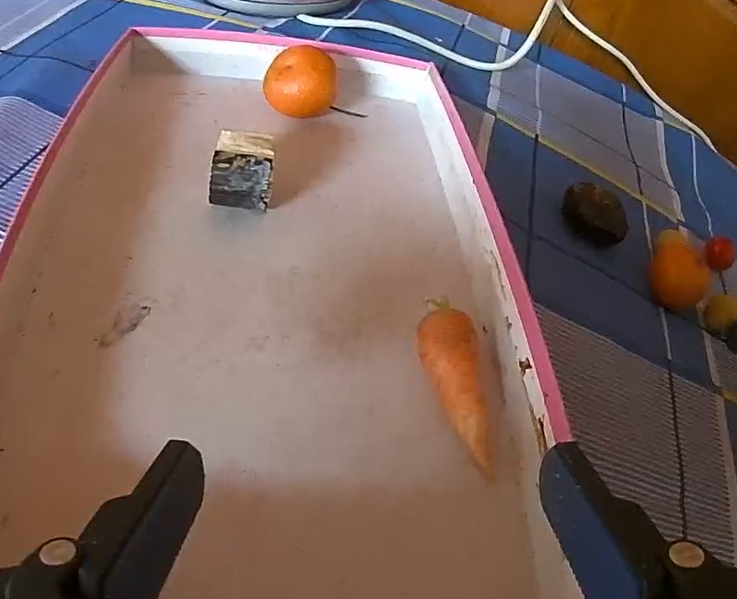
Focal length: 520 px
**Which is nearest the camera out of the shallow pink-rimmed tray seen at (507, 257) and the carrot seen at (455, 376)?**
the carrot

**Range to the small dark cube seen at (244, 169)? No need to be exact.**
Close to 0.19 meters.

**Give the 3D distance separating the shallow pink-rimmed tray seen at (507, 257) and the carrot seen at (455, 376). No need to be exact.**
Close to 0.06 meters.

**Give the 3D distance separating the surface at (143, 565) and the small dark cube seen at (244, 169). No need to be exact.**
I'd say 0.15 meters.

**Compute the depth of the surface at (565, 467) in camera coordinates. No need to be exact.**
About 0.09 meters.

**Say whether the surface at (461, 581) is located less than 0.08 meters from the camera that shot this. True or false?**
False.

